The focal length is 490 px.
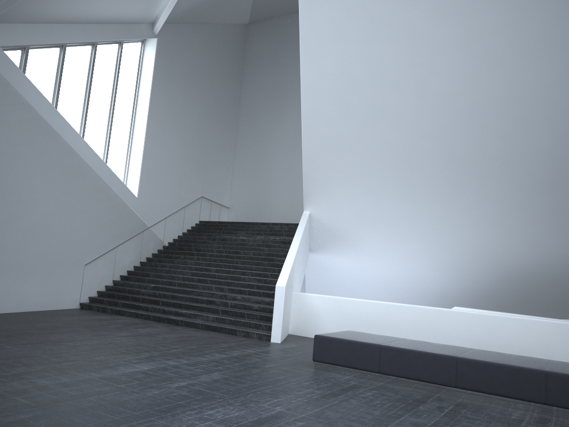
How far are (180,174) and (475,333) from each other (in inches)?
527

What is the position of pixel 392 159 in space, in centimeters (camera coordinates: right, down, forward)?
(289, -145, 1317)

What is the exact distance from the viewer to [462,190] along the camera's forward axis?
12.5 meters

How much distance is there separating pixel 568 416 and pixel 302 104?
9.79 m

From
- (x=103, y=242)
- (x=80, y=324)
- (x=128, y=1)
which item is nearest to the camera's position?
(x=80, y=324)

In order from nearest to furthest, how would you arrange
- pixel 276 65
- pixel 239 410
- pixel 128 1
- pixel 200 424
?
pixel 200 424 → pixel 239 410 → pixel 128 1 → pixel 276 65

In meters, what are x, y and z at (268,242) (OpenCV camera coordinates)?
(-0.58, 1.04, 17.91)

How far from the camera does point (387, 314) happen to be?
1155 centimetres

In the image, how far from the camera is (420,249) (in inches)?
590

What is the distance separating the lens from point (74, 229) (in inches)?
555

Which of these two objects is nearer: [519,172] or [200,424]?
[200,424]

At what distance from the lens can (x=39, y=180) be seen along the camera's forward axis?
12704 millimetres

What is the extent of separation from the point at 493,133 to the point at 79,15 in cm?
1100

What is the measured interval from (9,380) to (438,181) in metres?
10.4

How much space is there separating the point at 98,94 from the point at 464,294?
43.1 ft

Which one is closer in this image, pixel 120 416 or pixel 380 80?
pixel 120 416

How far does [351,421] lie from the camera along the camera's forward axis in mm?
5383

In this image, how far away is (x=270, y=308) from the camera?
12386mm

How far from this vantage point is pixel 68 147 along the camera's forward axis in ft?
44.9

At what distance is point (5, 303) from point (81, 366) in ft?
20.8

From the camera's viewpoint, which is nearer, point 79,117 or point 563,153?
point 563,153

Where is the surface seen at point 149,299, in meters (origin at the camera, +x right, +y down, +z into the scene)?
(-3.87, 2.45, 14.08)

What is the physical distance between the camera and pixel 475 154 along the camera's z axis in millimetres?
11588
